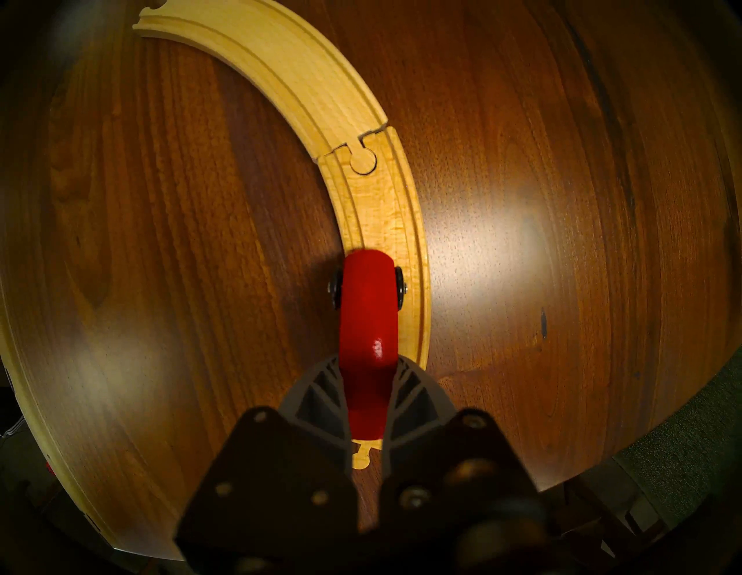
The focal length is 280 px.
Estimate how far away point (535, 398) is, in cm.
16.4
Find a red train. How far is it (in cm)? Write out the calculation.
Pixel: (366, 318)
Edge pixels: (369, 250), (369, 439)
Size in the image = 439 − 250 = 189 px
True size ≈ 7.9 cm
Depth = focal length × true size / size in the image = 280 × 7.9 / 189 = 11.7 cm
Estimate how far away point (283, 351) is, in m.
0.151
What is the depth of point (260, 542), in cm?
4.2
